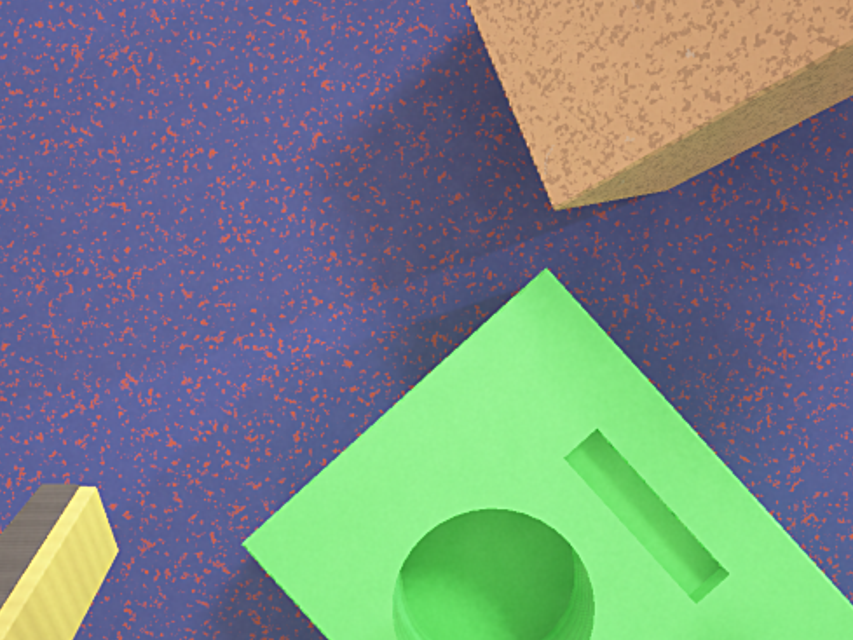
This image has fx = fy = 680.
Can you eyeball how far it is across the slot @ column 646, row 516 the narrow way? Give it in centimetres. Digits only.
0.8

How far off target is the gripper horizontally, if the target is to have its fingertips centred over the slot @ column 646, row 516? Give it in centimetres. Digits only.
2.7

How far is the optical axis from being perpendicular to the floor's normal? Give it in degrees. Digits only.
86

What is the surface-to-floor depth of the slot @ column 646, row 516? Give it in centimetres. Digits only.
0.4

